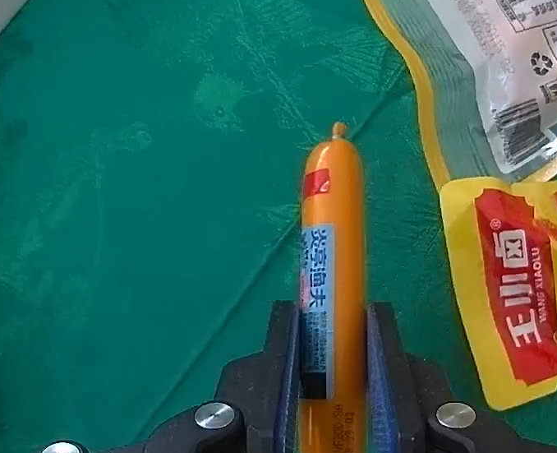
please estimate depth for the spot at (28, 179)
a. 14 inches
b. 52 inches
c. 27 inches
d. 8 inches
d
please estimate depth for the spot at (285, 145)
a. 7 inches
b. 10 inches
a
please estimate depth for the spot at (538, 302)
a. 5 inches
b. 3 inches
a
